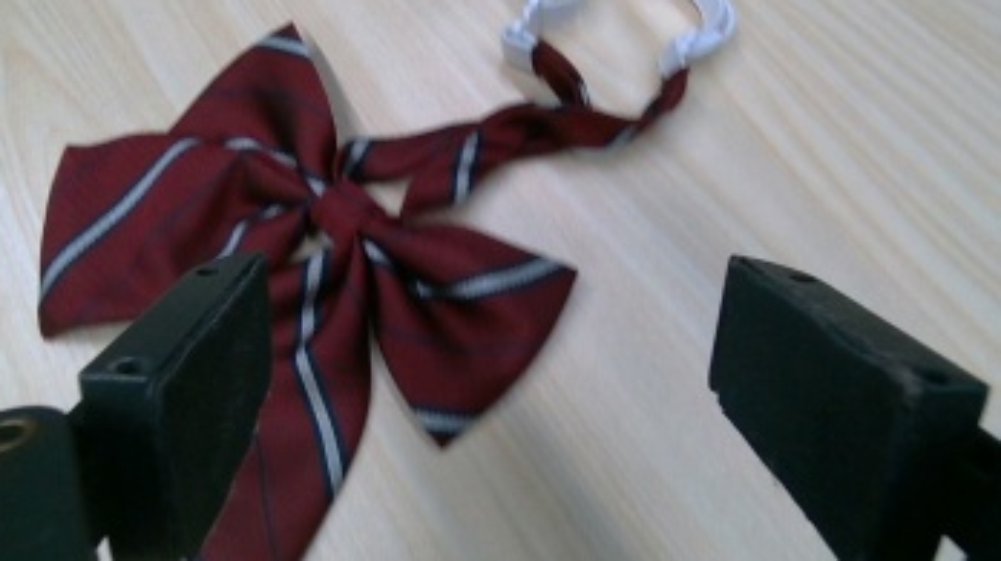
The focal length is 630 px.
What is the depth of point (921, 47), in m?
0.197
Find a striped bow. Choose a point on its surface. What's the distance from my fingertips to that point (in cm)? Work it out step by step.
Where the fingertips would meet: at (480, 277), depth: about 11.2 cm
Striped bow: at (326, 211), depth: about 17.1 cm
Ahead = object depth - fingertip depth = 17.1 - 11.2 = 5.9 cm
Right of the fingertips: about -3.7 cm
Down from the fingertips: about -1.5 cm
Straight-line distance = sqrt(ahead^2 + right^2 + down^2) = sqrt(5.9^2 + (-3.7)^2 + (-1.5)^2) = 7.1 cm
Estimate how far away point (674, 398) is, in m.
0.166
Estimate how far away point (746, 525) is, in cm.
15.5
